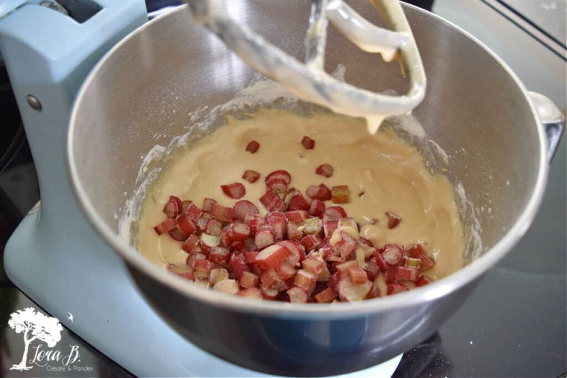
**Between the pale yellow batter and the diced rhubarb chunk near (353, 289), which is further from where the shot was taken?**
pale yellow batter

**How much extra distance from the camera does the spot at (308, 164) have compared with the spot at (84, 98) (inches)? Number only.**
4.4

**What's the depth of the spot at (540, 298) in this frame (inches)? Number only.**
17.6

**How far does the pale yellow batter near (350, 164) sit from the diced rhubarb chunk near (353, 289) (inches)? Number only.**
3.8

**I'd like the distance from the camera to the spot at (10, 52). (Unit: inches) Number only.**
13.9

